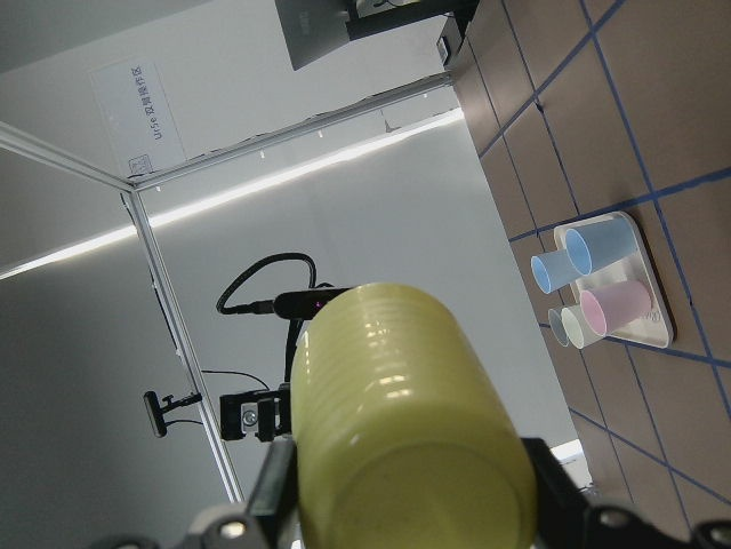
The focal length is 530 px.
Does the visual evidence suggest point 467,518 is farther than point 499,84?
No

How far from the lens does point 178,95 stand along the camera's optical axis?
104.25 inches

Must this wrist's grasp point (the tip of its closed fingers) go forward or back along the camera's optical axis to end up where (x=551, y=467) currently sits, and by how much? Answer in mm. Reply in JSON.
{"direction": "back", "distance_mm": 27}

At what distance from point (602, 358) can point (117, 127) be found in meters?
2.50

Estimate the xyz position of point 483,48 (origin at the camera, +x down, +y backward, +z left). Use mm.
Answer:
(-488, -1147, -250)

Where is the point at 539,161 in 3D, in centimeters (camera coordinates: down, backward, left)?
(-22.5, -105.9, -34.2)

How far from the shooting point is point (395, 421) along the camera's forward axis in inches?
4.64

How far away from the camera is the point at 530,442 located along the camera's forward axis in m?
0.15

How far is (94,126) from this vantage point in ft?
8.71

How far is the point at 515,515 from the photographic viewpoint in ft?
0.40

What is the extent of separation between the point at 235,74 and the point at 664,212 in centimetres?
238.0

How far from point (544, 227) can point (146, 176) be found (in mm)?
1058

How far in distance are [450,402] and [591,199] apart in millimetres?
875

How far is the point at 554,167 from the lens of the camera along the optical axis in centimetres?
100.2

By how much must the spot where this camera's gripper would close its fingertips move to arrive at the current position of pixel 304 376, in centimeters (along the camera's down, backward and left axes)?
(-2.6, -0.5, 3.1)

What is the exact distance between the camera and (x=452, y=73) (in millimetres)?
1419

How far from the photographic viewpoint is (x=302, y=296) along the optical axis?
43.7 cm

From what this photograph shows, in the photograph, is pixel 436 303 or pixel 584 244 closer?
pixel 436 303

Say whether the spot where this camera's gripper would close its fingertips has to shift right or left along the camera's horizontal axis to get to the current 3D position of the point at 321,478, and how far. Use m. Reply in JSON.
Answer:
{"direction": "left", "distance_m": 0.022}

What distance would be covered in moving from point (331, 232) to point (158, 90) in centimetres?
111.9

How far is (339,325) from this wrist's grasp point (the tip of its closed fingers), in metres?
0.05

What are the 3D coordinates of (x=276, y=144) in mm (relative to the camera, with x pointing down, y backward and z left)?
(-362, -1483, 254)

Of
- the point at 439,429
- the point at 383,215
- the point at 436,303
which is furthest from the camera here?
the point at 383,215

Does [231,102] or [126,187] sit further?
[231,102]

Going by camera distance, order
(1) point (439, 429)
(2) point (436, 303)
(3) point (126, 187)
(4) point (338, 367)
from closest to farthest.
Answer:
(1) point (439, 429) → (4) point (338, 367) → (2) point (436, 303) → (3) point (126, 187)

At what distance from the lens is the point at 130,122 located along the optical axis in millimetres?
2650
